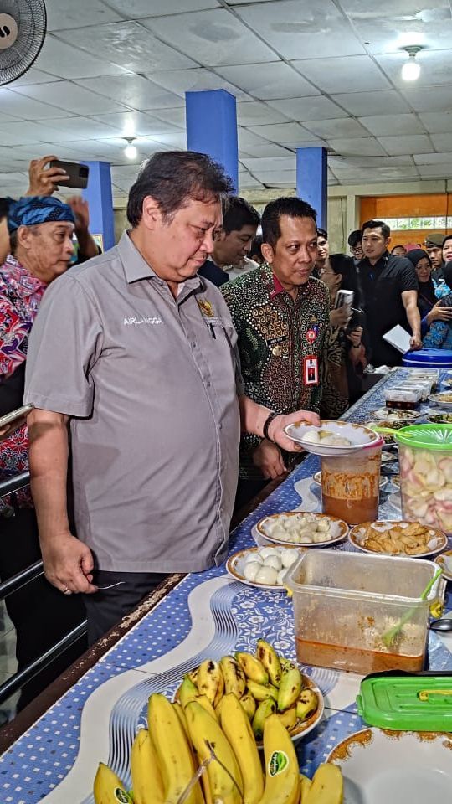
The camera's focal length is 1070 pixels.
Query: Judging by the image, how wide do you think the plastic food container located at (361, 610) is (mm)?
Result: I'd estimate 224 mm.
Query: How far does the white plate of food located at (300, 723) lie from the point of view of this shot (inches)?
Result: Close to 64.3 in.
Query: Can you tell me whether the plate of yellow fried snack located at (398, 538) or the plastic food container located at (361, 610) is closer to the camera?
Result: The nearer one is the plastic food container.
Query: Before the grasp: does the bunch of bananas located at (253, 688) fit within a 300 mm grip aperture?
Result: Yes.
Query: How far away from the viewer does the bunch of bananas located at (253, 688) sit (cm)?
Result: It's roughly 165.9 cm from the lens.
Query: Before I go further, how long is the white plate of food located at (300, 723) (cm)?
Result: Probably 22.1 cm.
